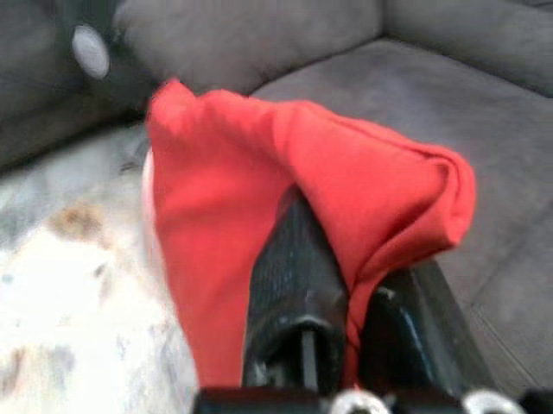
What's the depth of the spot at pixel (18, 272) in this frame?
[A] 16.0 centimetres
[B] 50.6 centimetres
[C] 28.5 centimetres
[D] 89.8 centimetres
[D] 89.8 centimetres
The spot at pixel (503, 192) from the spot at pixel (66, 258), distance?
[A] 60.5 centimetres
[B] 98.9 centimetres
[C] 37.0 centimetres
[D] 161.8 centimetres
[B] 98.9 centimetres
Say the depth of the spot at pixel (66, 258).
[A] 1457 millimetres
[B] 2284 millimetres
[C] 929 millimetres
[C] 929 millimetres
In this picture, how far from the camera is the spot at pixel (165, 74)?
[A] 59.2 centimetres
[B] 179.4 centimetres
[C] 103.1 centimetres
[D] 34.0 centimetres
[A] 59.2 centimetres
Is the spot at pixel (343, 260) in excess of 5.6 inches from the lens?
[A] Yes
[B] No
[B] No
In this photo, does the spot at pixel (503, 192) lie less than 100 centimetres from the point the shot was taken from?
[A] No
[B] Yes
[B] Yes
